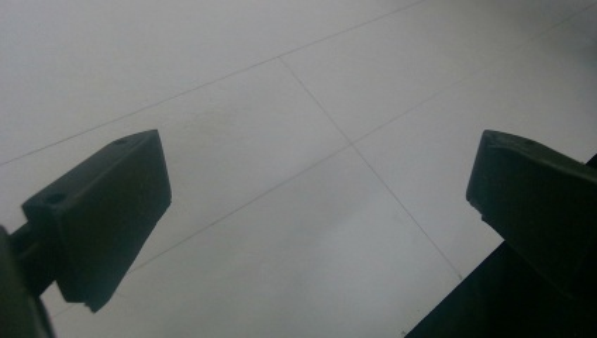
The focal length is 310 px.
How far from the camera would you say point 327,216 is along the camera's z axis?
7.38 inches

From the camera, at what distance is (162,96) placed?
20.9 centimetres

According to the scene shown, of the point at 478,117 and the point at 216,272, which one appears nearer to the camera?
the point at 216,272

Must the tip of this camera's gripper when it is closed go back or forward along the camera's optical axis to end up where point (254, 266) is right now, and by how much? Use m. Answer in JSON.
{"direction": "forward", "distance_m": 0.060}

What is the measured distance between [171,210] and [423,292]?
152 mm

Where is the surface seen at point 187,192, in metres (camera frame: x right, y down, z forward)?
(-0.066, 0.014, 0.181)

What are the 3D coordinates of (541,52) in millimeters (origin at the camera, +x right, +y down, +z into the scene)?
(233, -112, 291)

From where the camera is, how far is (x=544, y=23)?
1.031 feet

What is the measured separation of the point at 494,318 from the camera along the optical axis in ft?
0.567

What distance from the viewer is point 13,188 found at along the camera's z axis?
0.549 feet

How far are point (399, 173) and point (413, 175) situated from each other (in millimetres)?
10

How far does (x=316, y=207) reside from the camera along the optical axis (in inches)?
7.44

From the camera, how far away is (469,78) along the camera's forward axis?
261 millimetres

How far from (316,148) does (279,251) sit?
73 mm

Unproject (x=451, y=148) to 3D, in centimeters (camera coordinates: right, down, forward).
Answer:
(11.3, -1.5, 22.5)

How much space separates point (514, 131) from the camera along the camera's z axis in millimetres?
241

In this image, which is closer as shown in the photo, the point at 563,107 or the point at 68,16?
the point at 68,16

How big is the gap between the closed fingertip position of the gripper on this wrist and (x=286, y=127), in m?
0.108

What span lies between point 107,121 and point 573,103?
0.371 metres

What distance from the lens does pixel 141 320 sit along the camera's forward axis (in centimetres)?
14.9

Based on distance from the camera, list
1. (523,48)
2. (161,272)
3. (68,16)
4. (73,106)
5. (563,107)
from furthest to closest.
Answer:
(523,48)
(563,107)
(68,16)
(73,106)
(161,272)

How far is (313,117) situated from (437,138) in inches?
3.70

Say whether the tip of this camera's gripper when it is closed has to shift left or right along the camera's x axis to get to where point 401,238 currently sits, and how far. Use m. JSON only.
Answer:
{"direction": "right", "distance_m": 0.059}

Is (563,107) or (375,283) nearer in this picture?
(375,283)

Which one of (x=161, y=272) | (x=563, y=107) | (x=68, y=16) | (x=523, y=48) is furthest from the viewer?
(x=523, y=48)

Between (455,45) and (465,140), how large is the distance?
104mm

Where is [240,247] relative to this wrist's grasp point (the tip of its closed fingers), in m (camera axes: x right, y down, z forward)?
(-0.038, 0.048, 0.064)
